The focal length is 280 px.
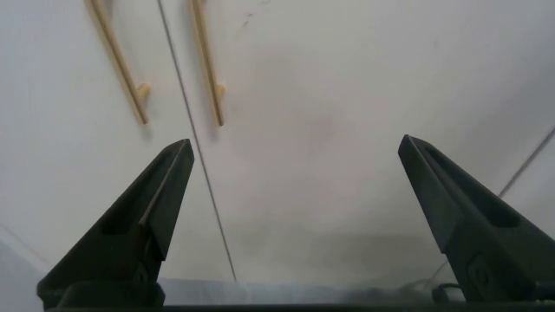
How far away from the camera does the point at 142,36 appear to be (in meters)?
0.241

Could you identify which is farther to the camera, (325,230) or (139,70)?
(325,230)

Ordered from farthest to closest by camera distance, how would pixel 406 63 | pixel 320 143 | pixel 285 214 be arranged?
1. pixel 285 214
2. pixel 320 143
3. pixel 406 63

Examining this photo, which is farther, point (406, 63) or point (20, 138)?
point (20, 138)

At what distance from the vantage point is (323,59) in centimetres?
25.2

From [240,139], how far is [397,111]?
0.560ft

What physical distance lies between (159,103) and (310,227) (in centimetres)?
29.5

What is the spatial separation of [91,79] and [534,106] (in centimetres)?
44.0

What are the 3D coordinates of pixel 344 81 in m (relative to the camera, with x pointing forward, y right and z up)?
(0.266, 0.063, 0.072)

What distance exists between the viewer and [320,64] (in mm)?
255

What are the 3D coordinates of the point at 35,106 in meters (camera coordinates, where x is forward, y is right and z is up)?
(0.297, -0.259, 0.055)

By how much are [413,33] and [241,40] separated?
0.143 metres

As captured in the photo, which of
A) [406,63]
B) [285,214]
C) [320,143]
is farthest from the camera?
[285,214]

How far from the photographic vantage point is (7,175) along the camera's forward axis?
1.256 feet

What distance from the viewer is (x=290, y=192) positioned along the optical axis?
392 mm

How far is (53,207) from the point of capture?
436 millimetres

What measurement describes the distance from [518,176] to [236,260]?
471 millimetres

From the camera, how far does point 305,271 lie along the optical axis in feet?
1.925

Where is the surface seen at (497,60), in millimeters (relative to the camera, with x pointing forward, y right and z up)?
(248, 194, 86)

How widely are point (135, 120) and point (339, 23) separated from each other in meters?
0.231

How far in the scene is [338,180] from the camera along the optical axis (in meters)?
0.370

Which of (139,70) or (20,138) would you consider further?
(20,138)

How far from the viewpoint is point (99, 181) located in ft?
1.264
